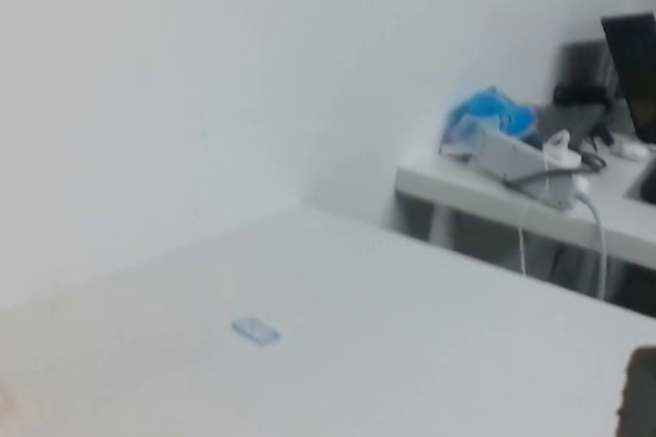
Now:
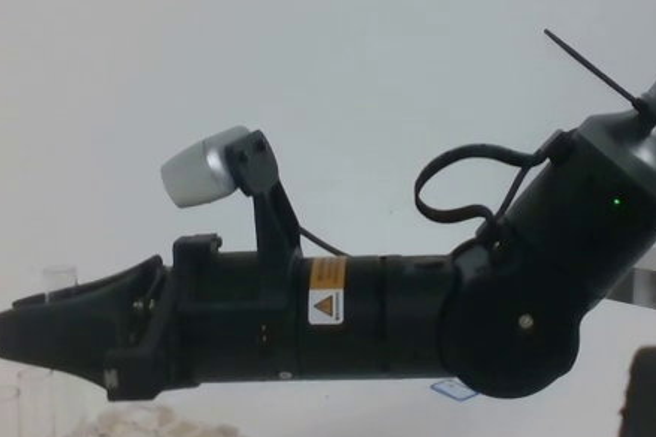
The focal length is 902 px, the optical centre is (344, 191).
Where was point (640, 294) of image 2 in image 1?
[437, 229]
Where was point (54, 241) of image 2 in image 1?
out of view
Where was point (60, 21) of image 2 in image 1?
out of view
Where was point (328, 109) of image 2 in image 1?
[147, 18]
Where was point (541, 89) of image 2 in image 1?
[371, 17]
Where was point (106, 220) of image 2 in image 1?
out of view
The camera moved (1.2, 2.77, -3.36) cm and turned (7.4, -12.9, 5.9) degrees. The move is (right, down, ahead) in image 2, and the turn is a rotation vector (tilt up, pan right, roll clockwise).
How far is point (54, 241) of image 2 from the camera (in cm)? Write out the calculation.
In image 1: out of view, so can't triangulate
Depth ≈ 48.0 cm
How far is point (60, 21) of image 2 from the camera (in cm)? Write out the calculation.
In image 1: out of view, so can't triangulate
Depth ≈ 45.9 cm
